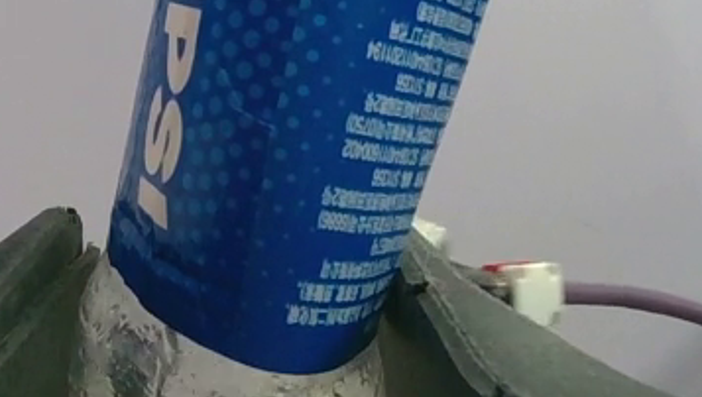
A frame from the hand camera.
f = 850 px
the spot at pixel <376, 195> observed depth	110 millimetres.
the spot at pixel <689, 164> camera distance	800 millimetres.
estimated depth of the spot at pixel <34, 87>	733 millimetres.
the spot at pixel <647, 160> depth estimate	796 millimetres.
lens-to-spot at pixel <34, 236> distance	122 millimetres.
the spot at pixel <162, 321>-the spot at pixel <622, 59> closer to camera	The spot at pixel <162, 321>.
